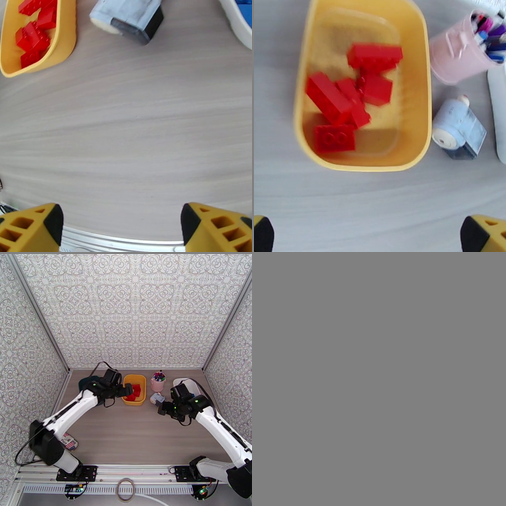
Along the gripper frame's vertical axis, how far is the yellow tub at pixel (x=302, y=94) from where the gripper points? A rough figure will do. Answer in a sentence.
On the wrist cam picture, the yellow tub at pixel (x=302, y=94) is away from where the fingers aim, vertically, by 14 mm up.
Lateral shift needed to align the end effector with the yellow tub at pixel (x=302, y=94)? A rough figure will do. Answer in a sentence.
Measured sideways from the fingers, the position of the yellow tub at pixel (x=302, y=94) is 61 mm to the left.
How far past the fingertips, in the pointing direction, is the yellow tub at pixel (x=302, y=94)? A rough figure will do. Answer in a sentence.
The axial distance from the jaws to the yellow tub at pixel (x=302, y=94) is 156 mm.
